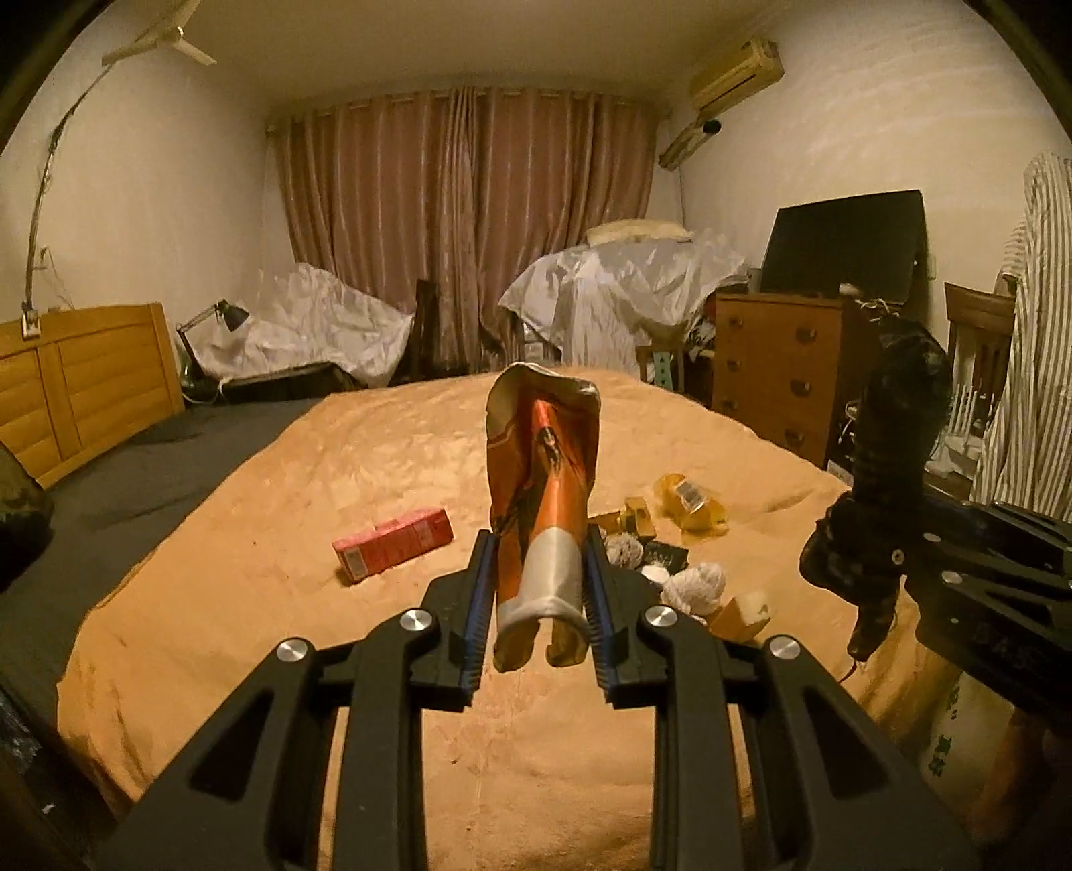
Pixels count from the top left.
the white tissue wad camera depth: 31.2cm
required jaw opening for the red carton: 4.8cm
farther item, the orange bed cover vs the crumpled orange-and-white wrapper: the orange bed cover
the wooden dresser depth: 135.0cm
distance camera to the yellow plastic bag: 44.6cm
